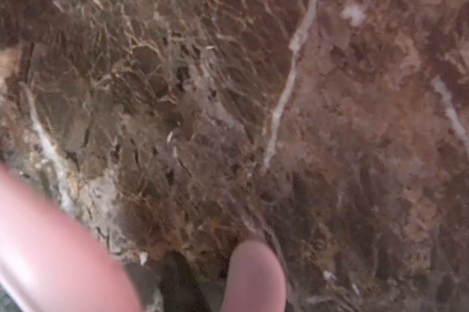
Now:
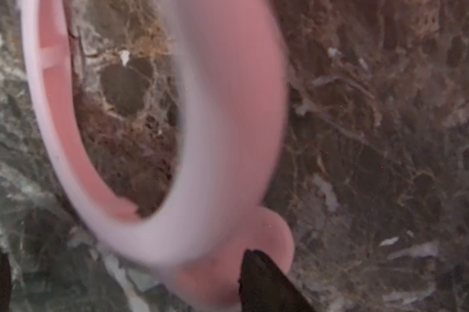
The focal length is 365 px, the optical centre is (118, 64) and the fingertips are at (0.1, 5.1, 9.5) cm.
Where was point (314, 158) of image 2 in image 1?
out of view
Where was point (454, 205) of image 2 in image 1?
out of view
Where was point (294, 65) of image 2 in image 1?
[292, 284]
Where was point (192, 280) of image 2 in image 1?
out of view
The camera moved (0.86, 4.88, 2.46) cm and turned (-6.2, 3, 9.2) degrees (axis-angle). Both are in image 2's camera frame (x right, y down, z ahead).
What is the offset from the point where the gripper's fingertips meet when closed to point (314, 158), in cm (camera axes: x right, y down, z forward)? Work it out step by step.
In image 1: out of view, so can't triangulate
Depth ~ 12.5 cm
Right of the camera ~ 6.7 cm
Down from the camera ~ 3.0 cm
Offset = (right, down, depth) - fingertips = (6.7, 3.0, 12.5) - (0.1, 5.1, 9.5) = (6.6, -2.1, 3.0) cm
Is that point where the fingertips would close? no
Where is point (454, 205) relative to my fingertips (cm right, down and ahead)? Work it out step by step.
In image 1: out of view, so can't triangulate
Depth ~ 13.9 cm
Right of the camera ~ 12.8 cm
Down from the camera ~ 5.0 cm
Offset = (right, down, depth) - fingertips = (12.8, 5.0, 13.9) - (0.1, 5.1, 9.5) = (12.7, -0.1, 4.4) cm
Is that point where the fingertips would close? no
